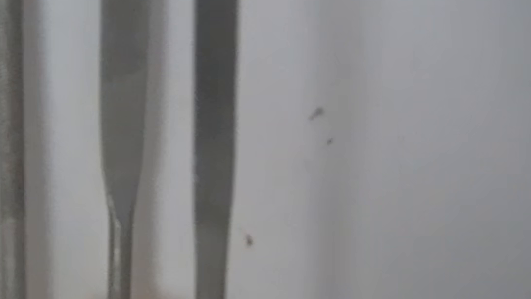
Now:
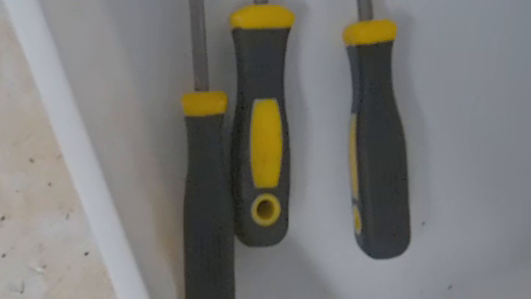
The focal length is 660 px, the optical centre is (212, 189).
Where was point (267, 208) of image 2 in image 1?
out of view
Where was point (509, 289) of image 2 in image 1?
out of view
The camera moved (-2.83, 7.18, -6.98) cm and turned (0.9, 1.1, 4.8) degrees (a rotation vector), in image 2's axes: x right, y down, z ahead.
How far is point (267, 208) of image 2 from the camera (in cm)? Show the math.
Match in image 1: out of view, so can't triangulate
Estimated depth ≈ 18.1 cm
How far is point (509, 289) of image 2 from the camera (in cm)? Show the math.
Match in image 1: out of view, so can't triangulate
Estimated depth ≈ 20.2 cm
